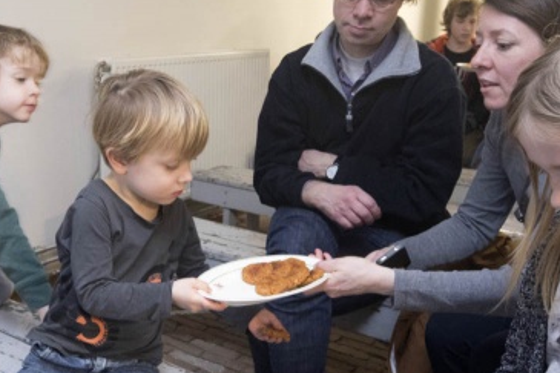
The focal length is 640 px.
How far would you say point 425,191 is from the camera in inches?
86.0

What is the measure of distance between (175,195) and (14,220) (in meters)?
0.65

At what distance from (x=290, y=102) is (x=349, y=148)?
0.93 feet

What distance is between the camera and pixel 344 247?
227 centimetres

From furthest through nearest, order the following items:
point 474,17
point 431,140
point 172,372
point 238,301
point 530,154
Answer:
point 474,17 > point 431,140 > point 172,372 > point 238,301 > point 530,154

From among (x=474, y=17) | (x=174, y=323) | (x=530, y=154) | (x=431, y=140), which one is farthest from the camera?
(x=474, y=17)

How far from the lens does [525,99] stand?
1.03 m

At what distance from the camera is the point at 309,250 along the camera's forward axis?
2130 mm

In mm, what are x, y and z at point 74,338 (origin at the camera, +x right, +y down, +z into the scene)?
(-525, 390, 1620)

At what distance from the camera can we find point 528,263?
4.04 ft

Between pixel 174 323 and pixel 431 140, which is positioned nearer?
pixel 431 140

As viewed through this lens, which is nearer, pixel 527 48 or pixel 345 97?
pixel 527 48

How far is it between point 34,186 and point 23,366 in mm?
2022

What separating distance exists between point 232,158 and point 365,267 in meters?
3.29

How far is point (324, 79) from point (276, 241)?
2.01 ft

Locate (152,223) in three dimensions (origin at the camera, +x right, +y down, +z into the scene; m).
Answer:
(-0.33, 0.10, 1.69)

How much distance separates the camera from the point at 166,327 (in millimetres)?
3164

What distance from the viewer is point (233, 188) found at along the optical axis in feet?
12.1

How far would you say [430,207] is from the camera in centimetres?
219

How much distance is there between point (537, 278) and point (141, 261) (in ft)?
3.16

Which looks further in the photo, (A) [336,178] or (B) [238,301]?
(A) [336,178]

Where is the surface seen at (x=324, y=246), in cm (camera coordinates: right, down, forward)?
(15, 21, 218)

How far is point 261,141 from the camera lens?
96.8 inches
